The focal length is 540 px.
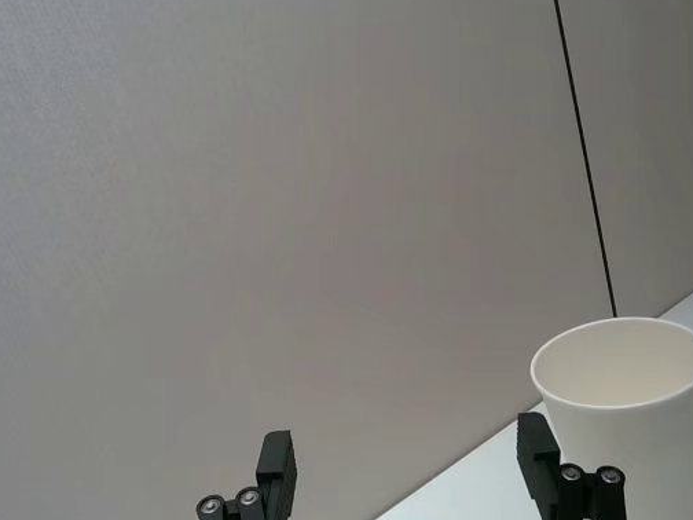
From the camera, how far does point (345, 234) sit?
346mm

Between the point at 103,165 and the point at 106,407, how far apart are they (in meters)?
0.127

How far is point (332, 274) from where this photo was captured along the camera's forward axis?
0.345 meters

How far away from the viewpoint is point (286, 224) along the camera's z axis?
0.328m

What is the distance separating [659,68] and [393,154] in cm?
28.3

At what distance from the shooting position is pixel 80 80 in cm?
27.4

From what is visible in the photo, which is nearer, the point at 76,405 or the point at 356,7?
the point at 76,405

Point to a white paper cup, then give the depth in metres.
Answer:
(630, 435), 0.231 metres

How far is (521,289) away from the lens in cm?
41.7

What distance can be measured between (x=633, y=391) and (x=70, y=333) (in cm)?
30.5

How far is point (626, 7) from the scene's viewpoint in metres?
0.431

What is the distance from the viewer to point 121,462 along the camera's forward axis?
0.300 m

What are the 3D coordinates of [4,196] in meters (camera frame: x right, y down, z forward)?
(-0.161, -0.030, 0.266)

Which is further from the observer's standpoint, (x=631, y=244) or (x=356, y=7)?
(x=631, y=244)

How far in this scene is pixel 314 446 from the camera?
0.350m

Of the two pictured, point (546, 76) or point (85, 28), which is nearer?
point (85, 28)

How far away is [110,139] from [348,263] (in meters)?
0.152

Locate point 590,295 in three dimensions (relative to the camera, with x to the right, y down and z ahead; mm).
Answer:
(210, 30, 452)
